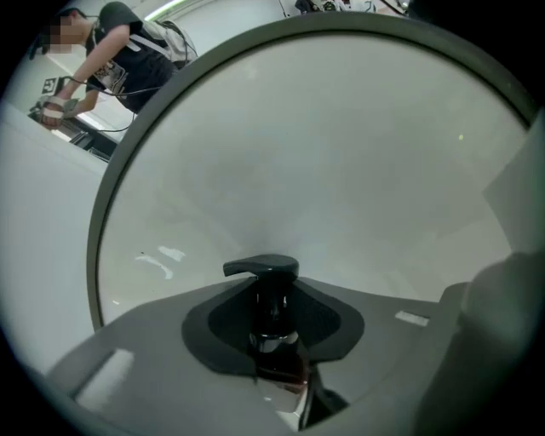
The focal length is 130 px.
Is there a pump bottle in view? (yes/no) Yes.
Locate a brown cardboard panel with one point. Brown cardboard panel not visible.
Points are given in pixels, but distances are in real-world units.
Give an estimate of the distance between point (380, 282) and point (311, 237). Approx. 9.7 cm.
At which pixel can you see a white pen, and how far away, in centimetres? Not in the image.
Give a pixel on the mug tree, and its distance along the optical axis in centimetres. Not in the image.
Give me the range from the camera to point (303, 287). Approx. 8.6 cm.
